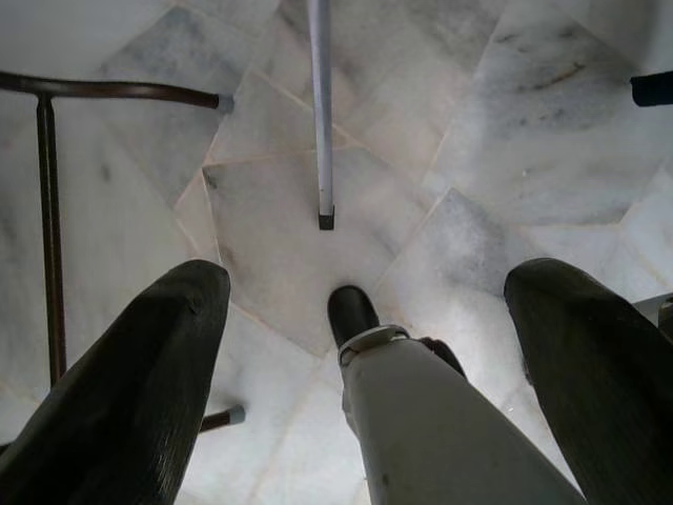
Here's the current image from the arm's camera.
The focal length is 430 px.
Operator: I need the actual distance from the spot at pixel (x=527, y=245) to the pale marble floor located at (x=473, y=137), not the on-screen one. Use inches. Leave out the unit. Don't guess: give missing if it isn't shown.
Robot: 7.0
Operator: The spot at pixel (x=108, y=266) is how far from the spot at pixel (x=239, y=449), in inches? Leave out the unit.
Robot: 12.8
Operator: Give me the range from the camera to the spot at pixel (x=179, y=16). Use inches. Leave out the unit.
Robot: 23.9
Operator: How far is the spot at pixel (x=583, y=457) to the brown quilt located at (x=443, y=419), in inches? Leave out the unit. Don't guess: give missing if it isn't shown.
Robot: missing
